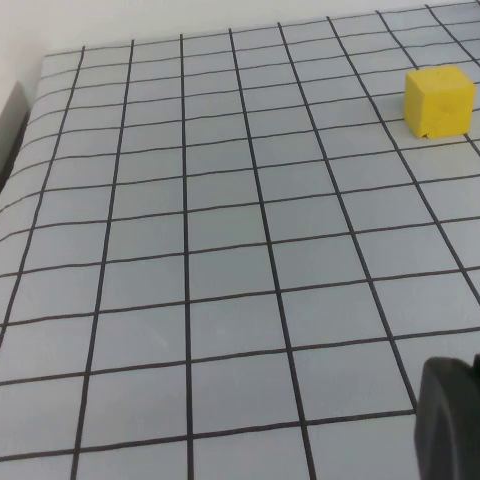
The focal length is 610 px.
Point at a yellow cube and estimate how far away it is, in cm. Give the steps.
Location: (440, 100)
Edge pixels: (439, 66), (439, 137)
Apparent size = 137 - 66 = 71 px
Physical size ≈ 5.1 cm
Depth = focal length · physical size / apparent size = 610 · 5.1 / 71 = 43.8 cm
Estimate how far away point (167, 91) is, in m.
0.548
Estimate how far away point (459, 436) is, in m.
0.083
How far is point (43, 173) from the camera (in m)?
0.460
